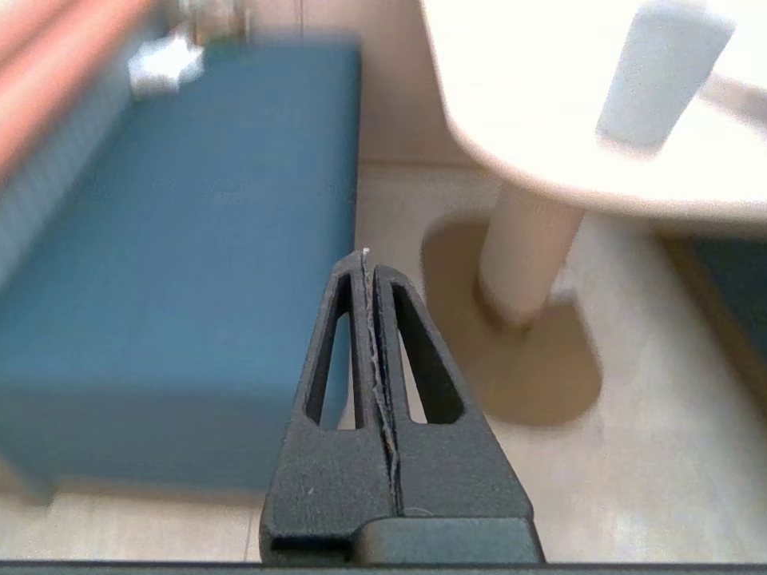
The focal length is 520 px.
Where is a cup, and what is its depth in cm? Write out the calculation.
Position in the image: (662, 73)
Edges: (621, 54), (694, 95)
Apparent span = sqrt((694 - 621)**2 + (95 - 54)**2) = 84 px
True span ~ 7.3 cm
Distance from the camera = focal length * true span / apparent span = 520 * 7.3 / 84 = 45.2 cm
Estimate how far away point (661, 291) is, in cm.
135.4
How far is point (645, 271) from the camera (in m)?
1.405
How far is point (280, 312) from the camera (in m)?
0.727
